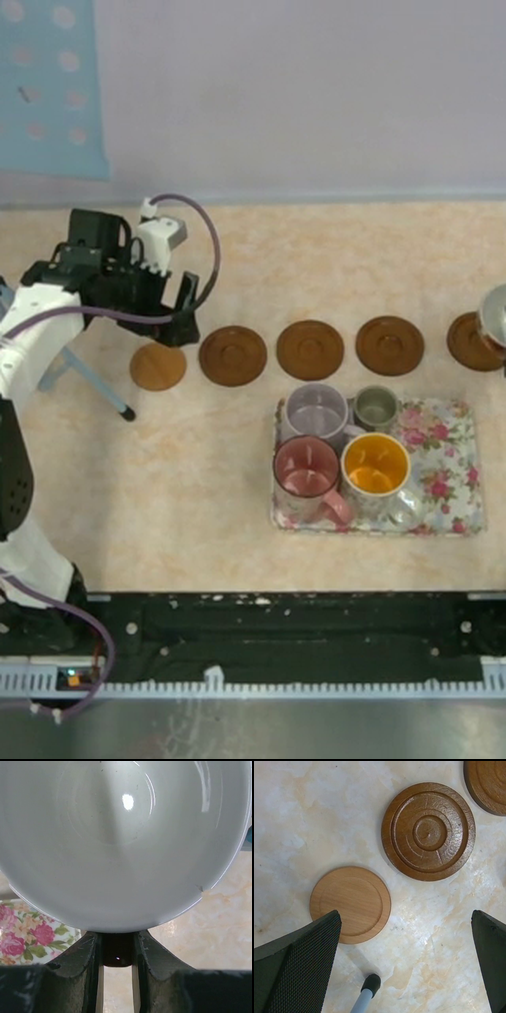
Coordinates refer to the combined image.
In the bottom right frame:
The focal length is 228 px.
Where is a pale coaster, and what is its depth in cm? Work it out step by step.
Position in the image: (350, 903)
Endpoints: (321, 878), (382, 928)
Size in the image = sqrt((382 - 321)^2 + (928 - 878)^2) = 79 px
Physical size: about 9.0 cm
Distance = focal length * physical size / size in the image = 228 * 9.0 / 79 = 26.0 cm
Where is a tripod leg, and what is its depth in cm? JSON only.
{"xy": [368, 986], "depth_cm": 25.7}
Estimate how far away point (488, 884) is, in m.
0.291
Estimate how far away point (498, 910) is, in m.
0.299
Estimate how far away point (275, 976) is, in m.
0.073
